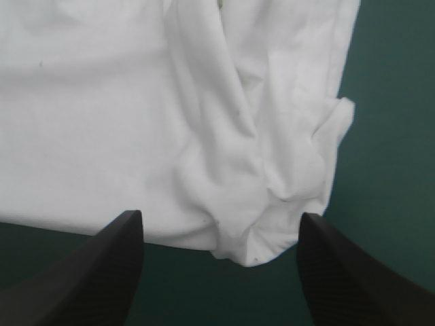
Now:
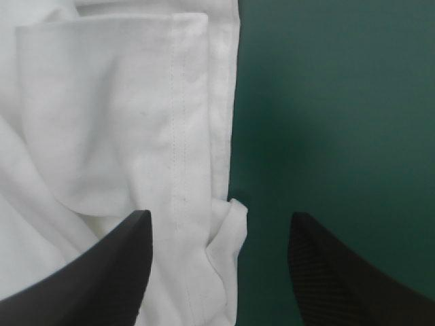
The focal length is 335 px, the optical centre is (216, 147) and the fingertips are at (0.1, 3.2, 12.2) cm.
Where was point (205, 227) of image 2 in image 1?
[316, 115]
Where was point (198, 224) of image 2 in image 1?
[311, 111]
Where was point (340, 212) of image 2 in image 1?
out of view
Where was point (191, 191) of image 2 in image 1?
[310, 84]
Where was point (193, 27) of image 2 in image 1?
out of view
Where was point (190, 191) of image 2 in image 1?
[310, 84]
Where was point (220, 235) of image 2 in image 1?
[328, 123]
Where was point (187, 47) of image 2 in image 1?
out of view
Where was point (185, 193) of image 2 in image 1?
[305, 83]
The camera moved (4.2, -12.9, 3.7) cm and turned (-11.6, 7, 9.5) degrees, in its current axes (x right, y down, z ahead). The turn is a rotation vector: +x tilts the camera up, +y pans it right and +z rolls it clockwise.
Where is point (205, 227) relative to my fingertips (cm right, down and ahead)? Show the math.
Same point in image 1: (316, 115)
Lens distortion: small
Without the rotation = (316, 115) rotated by (11.6, -7, -9.5) degrees = (264, 33)
Parallax in y = 33 - 227 = -194 px
Pixels from centre = 33 - 147 = -114 px
Depth = (focal length * move down - pixels from centre * move ahead) / parallax = (335 * (-12.9) - (-114) * 3.7) / (-194) = (-4321.5 - (-421.8)) / (-194) = -3899.7 / (-194) = 20.1 cm
Right of the camera = (x - centre x) * depth / focal length = (205 - 216) * 20.1 / 335 = -0.7 cm
Down from the camera = (y - centre y) * depth / focal length = (227 - 147) * 20.1 / 335 = 4.8 cm
From the fingertips = (right, down, depth) - fingertips = (-0.7, 4.8, 20.1) - (0.1, 3.2, 12.2) = (-0.8, 1.6, 7.9) cm
Between the fingers? no
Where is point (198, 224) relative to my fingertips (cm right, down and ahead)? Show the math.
Same point in image 1: (311, 111)
Lens distortion: small
Without the rotation = (311, 111) rotated by (11.6, -7, -9.5) degrees = (258, 30)
Parallax in y = 30 - 224 = -194 px
Pixels from centre = 30 - 147 = -117 px
Depth = (focal length * move down - pixels from centre * move ahead) / parallax = (335 * (-12.9) - (-117) * 3.7) / (-194) = (-4321.5 - (-432.9)) / (-194) = -3888.6 / (-194) = 20.0 cm
Right of the camera = (x - centre x) * depth / focal length = (198 - 216) * 20.0 / 335 = -1.1 cm
Down from the camera = (y - centre y) * depth / focal length = (224 - 147) * 20.0 / 335 = 4.6 cm
From the fingertips = (right, down, depth) - fingertips = (-1.1, 4.6, 20.0) - (0.1, 3.2, 12.2) = (-1.2, 1.4, 7.8) cm
Between the fingers? no
